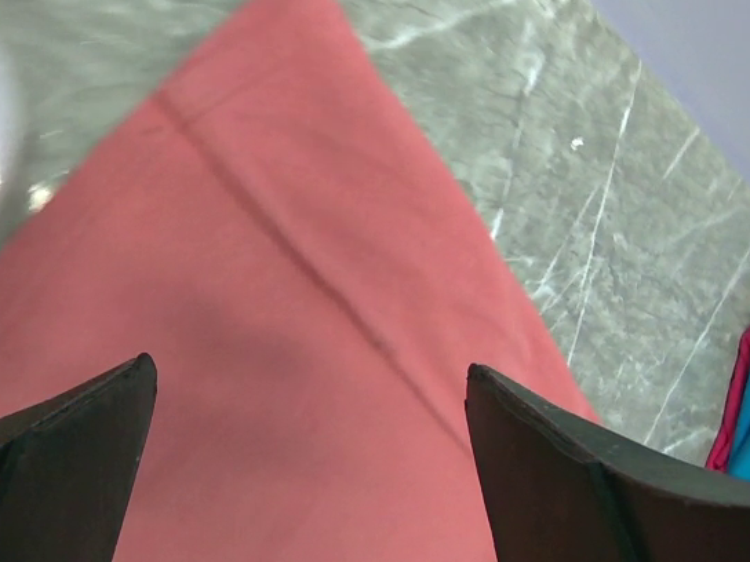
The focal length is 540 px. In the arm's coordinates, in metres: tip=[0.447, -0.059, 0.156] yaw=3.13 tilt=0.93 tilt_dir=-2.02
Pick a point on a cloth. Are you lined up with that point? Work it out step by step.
Cloth: pixel (269, 233)
Spot straight below the gripper: (184, 325)
Error right in the image ≈ 0.044 m
Error up in the image ≈ 0.048 m
Image right, in the arm's axes = (cos(yaw), sin(yaw)) = (cos(3.13), sin(3.13)) = (-1.000, 0.012)
Image up, in the arm's axes = (-sin(yaw), cos(yaw)) = (-0.012, -1.000)
Move = error right × image right + error up × image up = 0.044 × (-1.000, 0.012) + 0.048 × (-0.012, -1.000) = (-0.045, -0.047) m
Target = tip + move = (0.447, -0.059) + (-0.045, -0.047) = (0.402, -0.106) m
Distance to move = √((-0.045)² + (-0.047)²) = 0.065 m
Lined up (within 0.02 m)? 0.065 ≥ 0.02, so no
